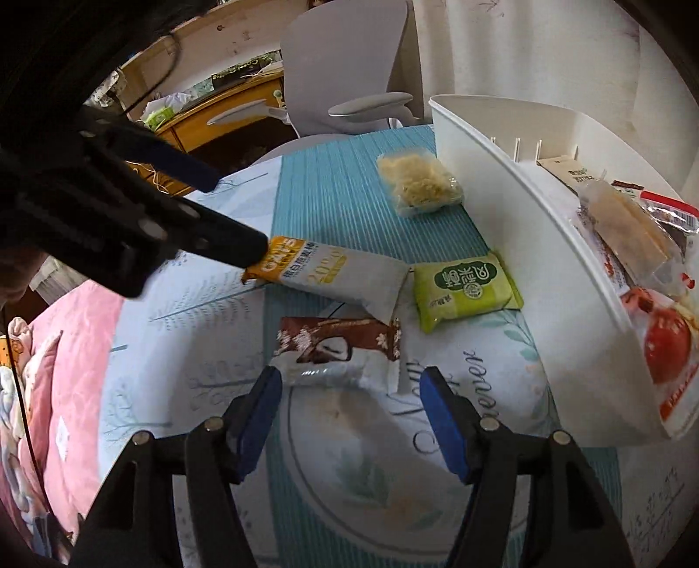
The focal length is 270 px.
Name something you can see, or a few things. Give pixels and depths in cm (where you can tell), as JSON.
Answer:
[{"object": "oat bar", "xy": [331, 275], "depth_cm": 18.8}, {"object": "square packet", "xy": [465, 290], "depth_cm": 16.5}, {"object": "grey chair", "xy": [344, 65]}, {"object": "noodle pack", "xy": [416, 184], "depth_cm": 21.5}, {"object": "wafer bar", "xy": [338, 341], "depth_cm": 16.4}, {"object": "bin", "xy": [516, 209], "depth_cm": 13.2}]

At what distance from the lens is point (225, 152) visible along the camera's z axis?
124.7 cm

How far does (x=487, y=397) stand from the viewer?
5.53 inches

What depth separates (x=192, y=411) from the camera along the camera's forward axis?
0.554 feet

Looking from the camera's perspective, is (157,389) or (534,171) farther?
(534,171)

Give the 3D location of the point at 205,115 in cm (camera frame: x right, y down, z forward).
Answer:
(-58.3, -74.9, 76.8)

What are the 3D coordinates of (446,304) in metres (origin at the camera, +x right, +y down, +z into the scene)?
(0.061, 0.002, 0.163)

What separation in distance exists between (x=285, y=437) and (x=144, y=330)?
0.203 meters

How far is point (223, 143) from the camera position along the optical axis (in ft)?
3.951

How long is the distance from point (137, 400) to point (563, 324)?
33.2 centimetres

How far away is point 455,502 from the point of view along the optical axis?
11.1 cm

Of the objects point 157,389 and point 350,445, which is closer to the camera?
point 350,445

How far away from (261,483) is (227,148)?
1.647 meters

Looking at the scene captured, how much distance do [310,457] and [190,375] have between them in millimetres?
121

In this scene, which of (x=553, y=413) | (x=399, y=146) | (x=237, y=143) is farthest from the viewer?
(x=237, y=143)

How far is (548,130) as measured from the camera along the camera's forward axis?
21.7 centimetres

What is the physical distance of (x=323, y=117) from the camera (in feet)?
2.373

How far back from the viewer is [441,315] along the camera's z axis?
16.2 centimetres
